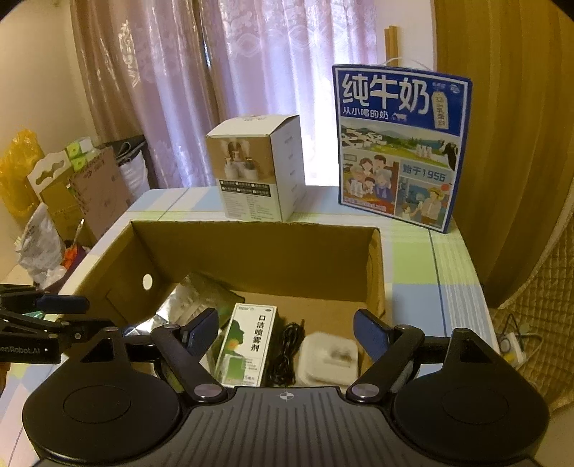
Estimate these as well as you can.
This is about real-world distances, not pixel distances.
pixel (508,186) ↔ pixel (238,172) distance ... 63.7 cm.
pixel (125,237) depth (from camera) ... 32.9 cm.
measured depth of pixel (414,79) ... 30.4 cm.
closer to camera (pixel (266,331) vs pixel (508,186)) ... Pixel (266,331).
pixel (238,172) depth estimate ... 45.8 cm.
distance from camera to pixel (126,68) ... 112.8 cm.
